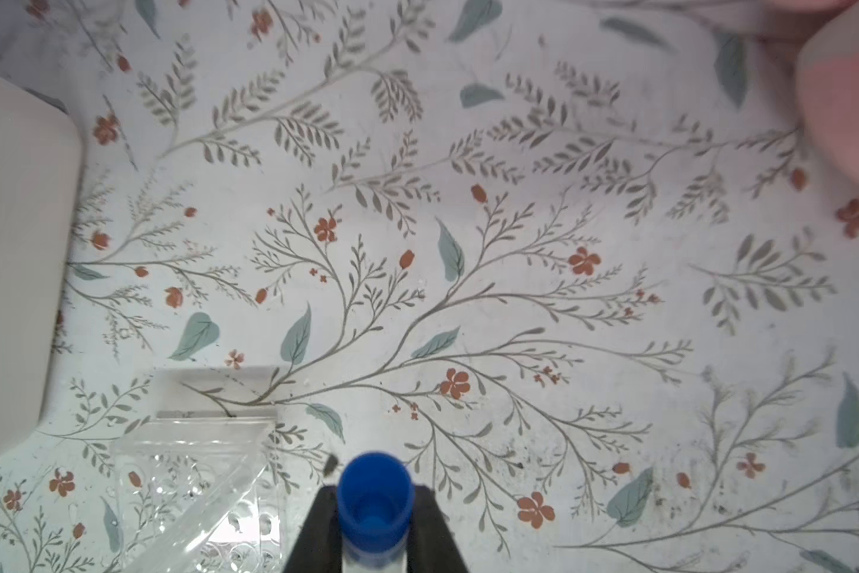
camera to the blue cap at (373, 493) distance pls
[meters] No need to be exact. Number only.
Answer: 0.08
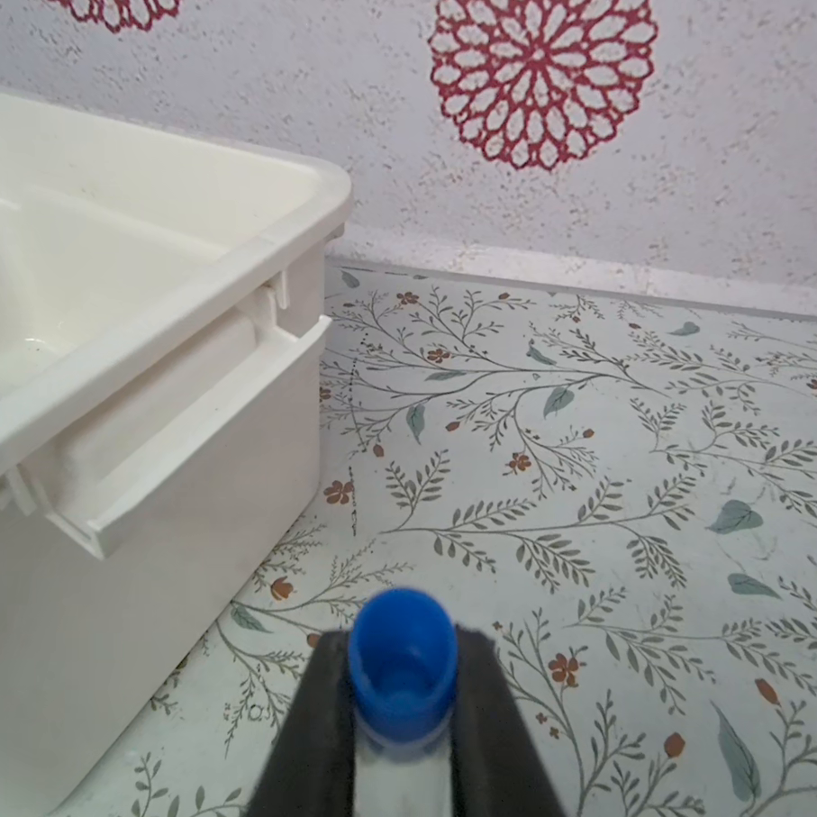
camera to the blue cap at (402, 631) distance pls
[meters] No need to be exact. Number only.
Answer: 0.08
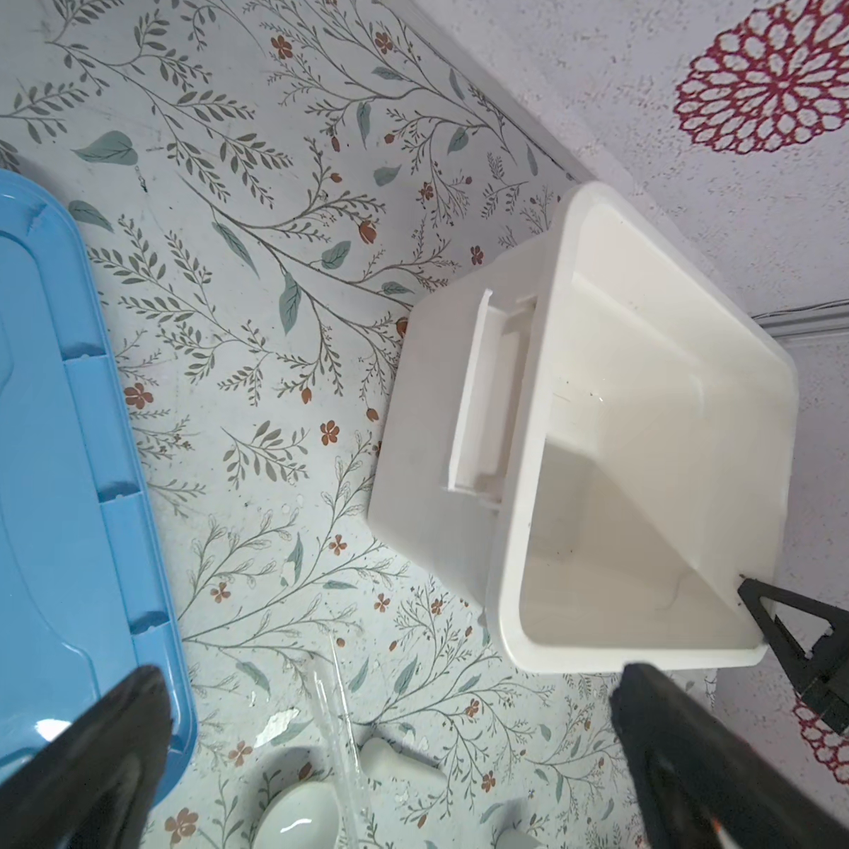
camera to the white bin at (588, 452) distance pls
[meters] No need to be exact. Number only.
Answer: 0.52
